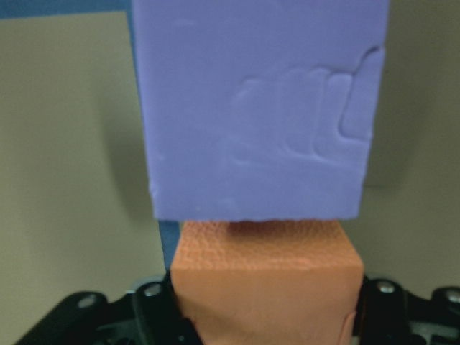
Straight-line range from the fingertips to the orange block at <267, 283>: 5.4 centimeters.
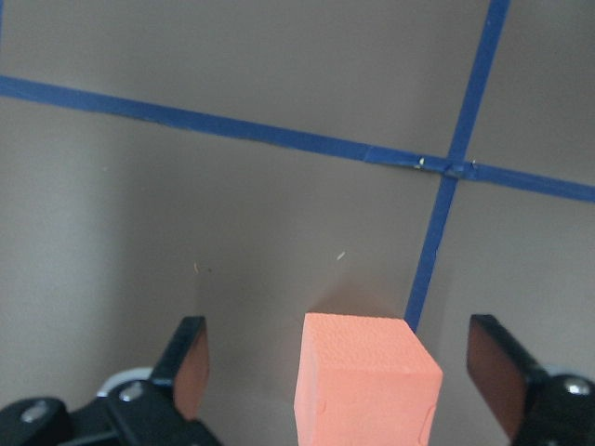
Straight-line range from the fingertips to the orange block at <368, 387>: 5.8 centimeters.
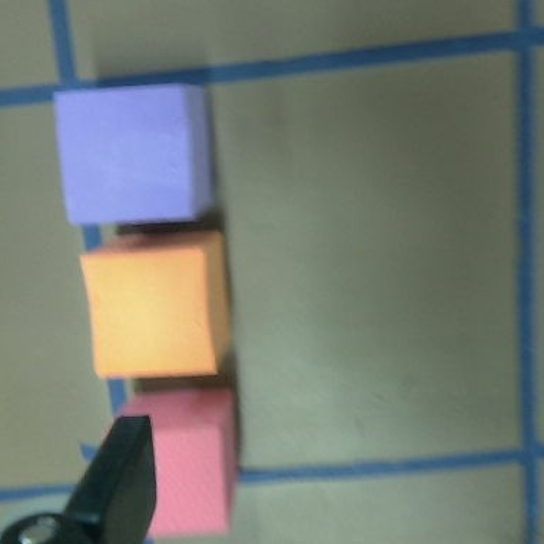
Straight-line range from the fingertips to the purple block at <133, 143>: 19.5 centimeters.
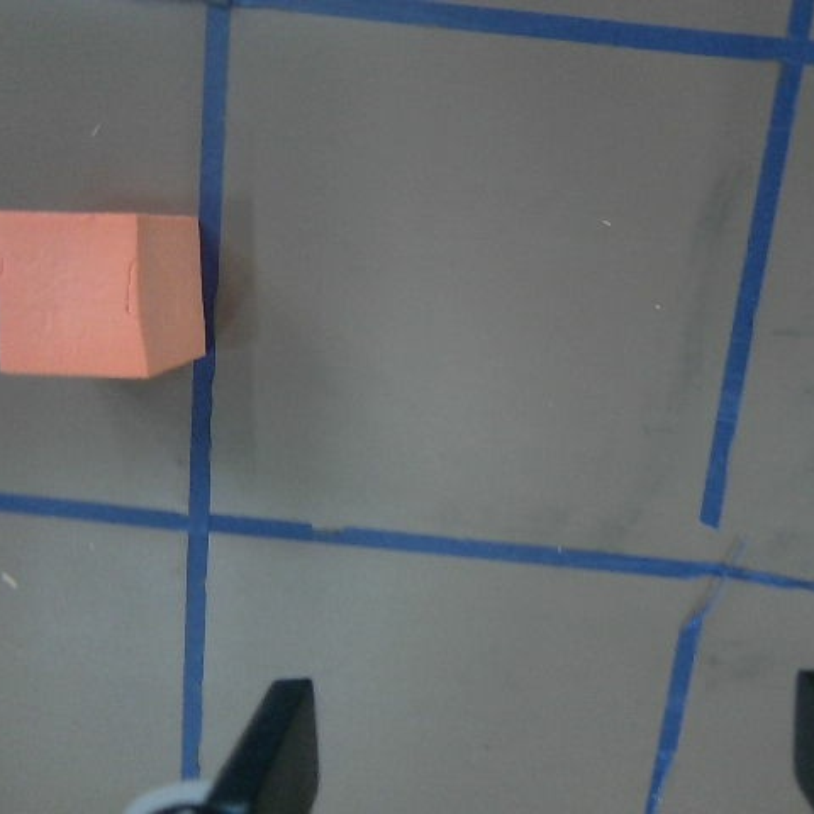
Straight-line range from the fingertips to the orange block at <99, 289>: 23.1 centimeters.
